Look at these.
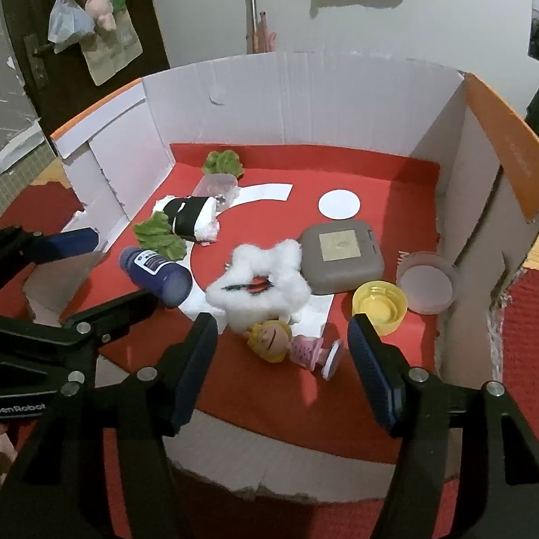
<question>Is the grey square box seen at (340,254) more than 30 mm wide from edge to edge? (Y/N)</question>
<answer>Y</answer>
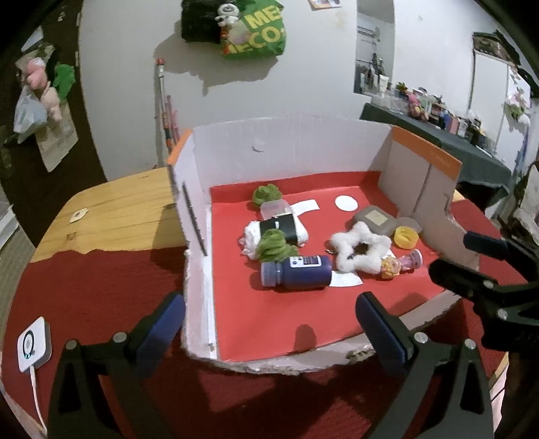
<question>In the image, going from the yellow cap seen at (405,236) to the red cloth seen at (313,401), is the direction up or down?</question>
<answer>Down</answer>
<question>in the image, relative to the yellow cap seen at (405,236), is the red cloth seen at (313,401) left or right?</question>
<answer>Left</answer>
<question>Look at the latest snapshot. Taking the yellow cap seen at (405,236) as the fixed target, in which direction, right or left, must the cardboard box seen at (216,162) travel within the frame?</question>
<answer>Right</answer>
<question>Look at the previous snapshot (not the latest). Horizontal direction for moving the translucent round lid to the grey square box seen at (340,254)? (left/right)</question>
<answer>Left</answer>
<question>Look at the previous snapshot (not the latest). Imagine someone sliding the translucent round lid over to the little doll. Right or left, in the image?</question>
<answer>Left</answer>
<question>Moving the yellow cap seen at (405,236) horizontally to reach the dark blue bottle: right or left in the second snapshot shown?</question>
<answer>Left</answer>
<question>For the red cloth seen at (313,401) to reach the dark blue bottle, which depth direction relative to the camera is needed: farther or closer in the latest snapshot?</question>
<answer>Farther</answer>
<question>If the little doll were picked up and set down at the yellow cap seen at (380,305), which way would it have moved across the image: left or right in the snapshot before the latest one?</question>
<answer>Right</answer>
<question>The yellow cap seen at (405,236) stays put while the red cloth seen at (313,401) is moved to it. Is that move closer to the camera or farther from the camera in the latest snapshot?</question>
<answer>Farther</answer>
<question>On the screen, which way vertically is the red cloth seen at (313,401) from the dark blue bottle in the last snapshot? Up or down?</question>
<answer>Down</answer>
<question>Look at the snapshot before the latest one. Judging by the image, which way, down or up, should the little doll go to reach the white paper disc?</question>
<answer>Up</answer>
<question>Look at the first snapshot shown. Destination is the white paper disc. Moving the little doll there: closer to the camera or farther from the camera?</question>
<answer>Farther</answer>
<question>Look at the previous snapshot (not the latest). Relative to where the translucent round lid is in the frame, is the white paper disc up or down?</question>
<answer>Up</answer>
